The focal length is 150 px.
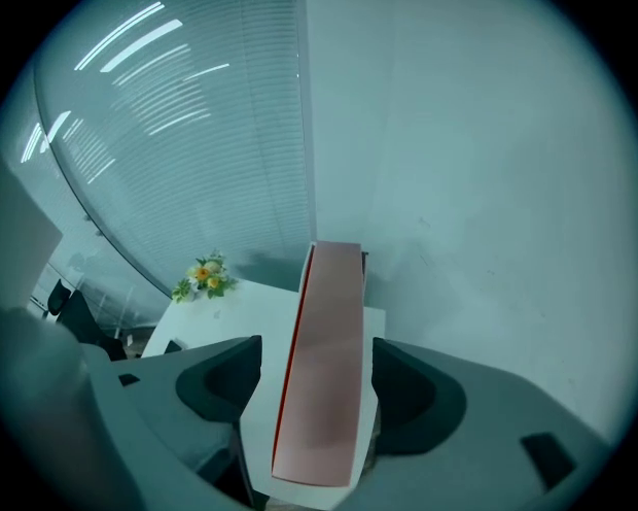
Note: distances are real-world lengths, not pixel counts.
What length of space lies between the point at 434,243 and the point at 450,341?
28.0 cm

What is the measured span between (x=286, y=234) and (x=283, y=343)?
0.529m

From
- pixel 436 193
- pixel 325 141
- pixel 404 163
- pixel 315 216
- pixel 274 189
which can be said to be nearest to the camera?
pixel 436 193

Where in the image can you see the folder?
(322,376)

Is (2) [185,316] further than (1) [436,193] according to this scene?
Yes

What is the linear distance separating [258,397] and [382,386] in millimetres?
424

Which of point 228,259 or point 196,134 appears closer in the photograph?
point 196,134

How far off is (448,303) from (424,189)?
318mm

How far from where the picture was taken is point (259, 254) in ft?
2.733

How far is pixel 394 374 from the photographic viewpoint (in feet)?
0.190

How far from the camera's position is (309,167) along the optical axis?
55.8 centimetres

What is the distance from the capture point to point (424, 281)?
425mm

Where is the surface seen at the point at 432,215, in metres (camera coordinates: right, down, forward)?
(0.306, -0.108, 0.357)

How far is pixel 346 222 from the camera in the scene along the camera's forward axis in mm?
764

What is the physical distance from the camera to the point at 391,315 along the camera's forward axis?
2.080 ft

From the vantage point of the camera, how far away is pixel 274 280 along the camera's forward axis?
1.026m

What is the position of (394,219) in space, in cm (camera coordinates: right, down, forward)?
(27.3, -12.9, 52.2)

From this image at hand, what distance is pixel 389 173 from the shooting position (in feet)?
1.589
